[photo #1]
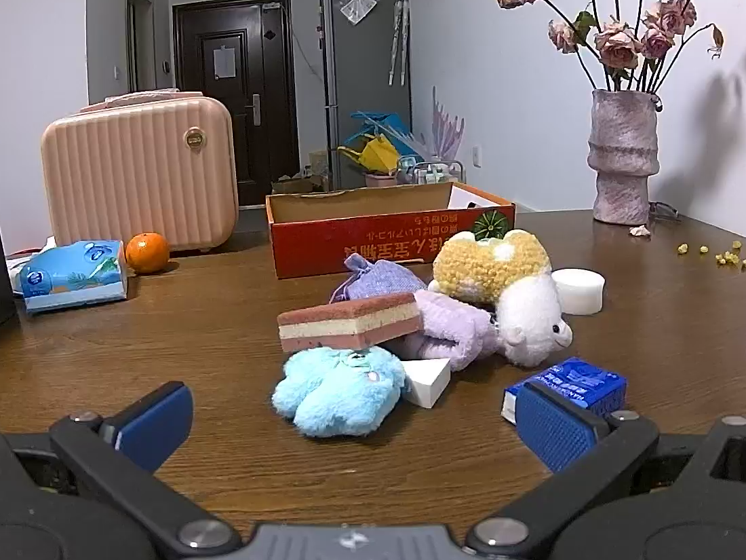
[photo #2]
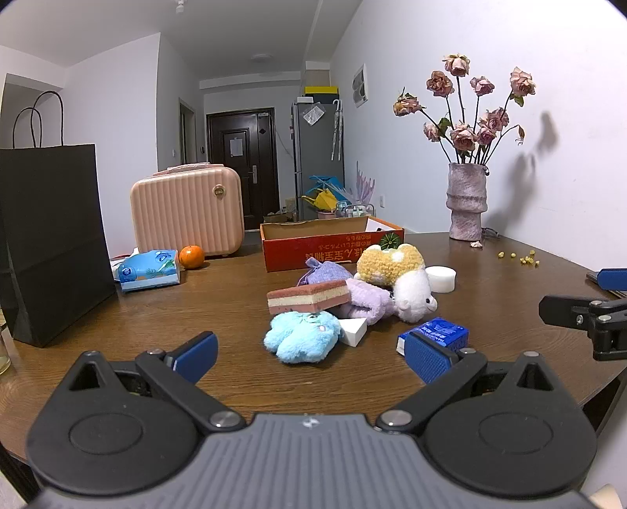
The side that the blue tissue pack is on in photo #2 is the left.
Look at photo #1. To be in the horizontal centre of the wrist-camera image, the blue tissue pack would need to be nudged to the right.
